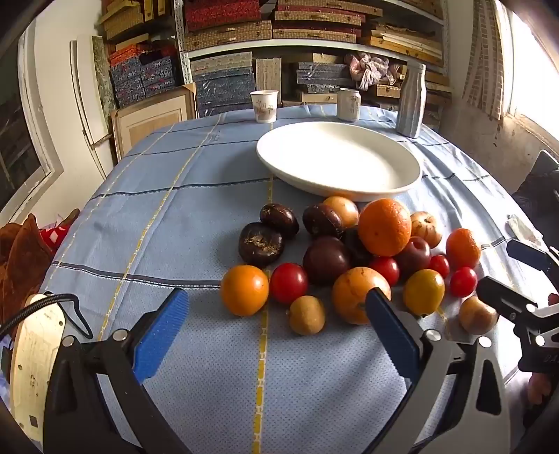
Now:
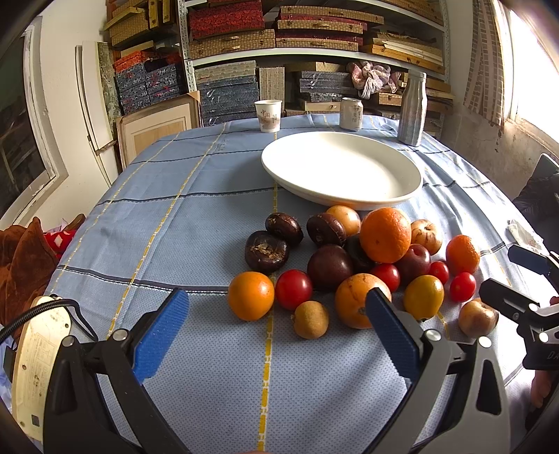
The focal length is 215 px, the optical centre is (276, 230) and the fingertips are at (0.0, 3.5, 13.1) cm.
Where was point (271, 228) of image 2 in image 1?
[265, 219]
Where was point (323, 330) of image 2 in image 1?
[320, 326]
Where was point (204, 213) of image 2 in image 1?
[198, 205]
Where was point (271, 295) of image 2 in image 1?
[266, 289]
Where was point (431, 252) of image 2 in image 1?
[431, 245]
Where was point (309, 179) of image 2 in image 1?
[305, 169]
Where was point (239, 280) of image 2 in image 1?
[232, 274]
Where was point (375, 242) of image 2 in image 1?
[374, 234]
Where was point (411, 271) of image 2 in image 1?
[410, 265]
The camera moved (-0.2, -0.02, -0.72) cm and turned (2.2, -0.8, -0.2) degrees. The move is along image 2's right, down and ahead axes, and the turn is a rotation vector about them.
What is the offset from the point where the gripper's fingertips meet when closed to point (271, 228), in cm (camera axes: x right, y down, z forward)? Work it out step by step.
In image 1: (265, 219)
Lens distortion: small
With the camera's turn undone = (265, 219) rotated by (-2.2, 0.8, 0.2) degrees = (268, 227)
Parallax in x = 268 - 271 = -3 px, too small to triangulate
Estimated depth ~ 20.9 cm
Right of the camera = (x - centre x) * depth / focal length = (271 - 276) * 20.9 / 215 = -0.5 cm
Down from the camera = (y - centre y) * depth / focal length = (228 - 230) * 20.9 / 215 = -0.2 cm
From the fingertips = (right, down, depth) - fingertips = (-0.5, -0.2, 20.9) - (0.0, 3.5, 13.1) = (-0.5, -3.7, 7.8) cm
Would the fingertips close on that exact spot? no
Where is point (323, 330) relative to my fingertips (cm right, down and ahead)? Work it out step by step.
In image 1: (320, 326)
Lens distortion: small
With the camera's turn undone = (320, 326) rotated by (-2.2, 0.8, 0.2) degrees = (324, 337)
Parallax in y = 337 - 330 = 7 px, too small to triangulate
Estimated depth ~ 14.1 cm
Right of the camera ~ 3.4 cm
Down from the camera ~ 7.3 cm
From the fingertips = (right, down, depth) - fingertips = (3.4, 7.3, 14.1) - (0.0, 3.5, 13.1) = (3.4, 3.8, 1.0) cm
Would the fingertips close on that exact spot? no
